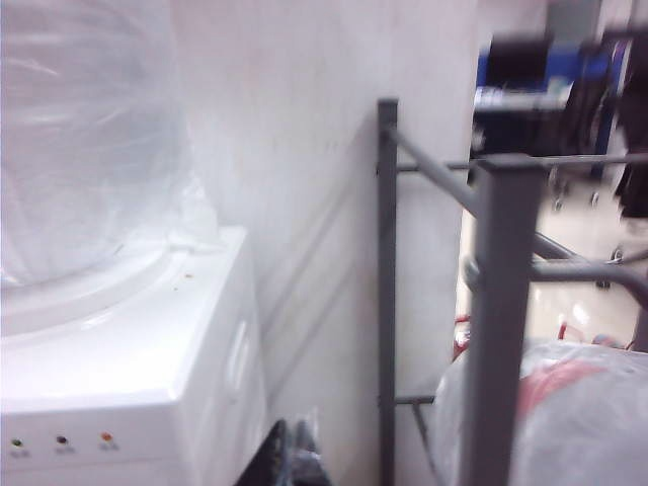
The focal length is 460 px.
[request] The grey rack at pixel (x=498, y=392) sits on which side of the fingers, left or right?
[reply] right
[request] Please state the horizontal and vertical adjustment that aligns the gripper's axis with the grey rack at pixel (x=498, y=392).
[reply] 7.9 cm to the right, 7.6 cm down
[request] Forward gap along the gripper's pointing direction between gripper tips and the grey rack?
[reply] ~7.4 cm
